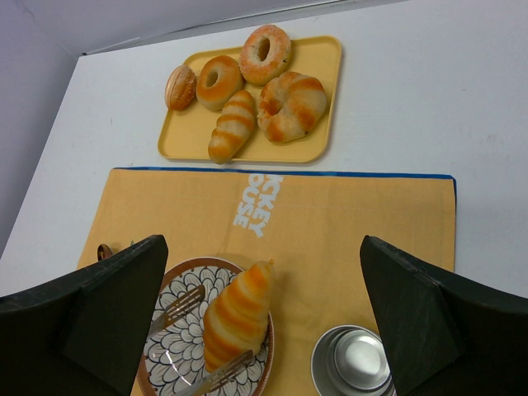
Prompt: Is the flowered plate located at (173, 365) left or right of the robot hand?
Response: Left.

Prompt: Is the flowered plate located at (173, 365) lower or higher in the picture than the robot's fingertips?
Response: Lower.

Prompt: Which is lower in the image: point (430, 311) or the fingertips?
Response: Point (430, 311).

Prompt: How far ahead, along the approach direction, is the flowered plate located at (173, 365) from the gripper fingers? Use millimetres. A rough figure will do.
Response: 31mm.

